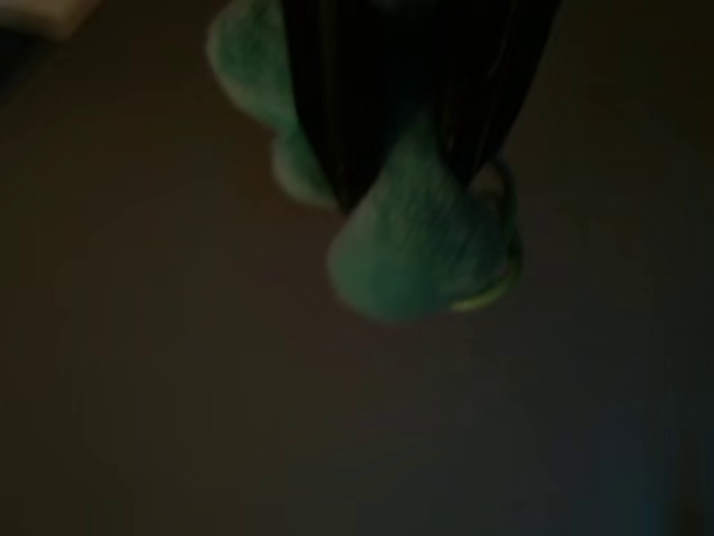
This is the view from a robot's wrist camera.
What's the depth of the spot at pixel (239, 94) in this frame? A rough figure will do. Don't use digits. Ninety-two millimetres
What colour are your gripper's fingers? Black or very dark
Estimate depth: the spot @ (418, 251). A rough figure will do. Don't use digits. Eighty millimetres
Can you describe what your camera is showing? In a dim, blurry view, my dark gripper fingers are holding a soft, green-teal fuzzy item with a thin curved yellow-green strip at its side, above a plain dark surface.
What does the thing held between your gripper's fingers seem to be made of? It seems to be made of a soft, fuzzy fabric.
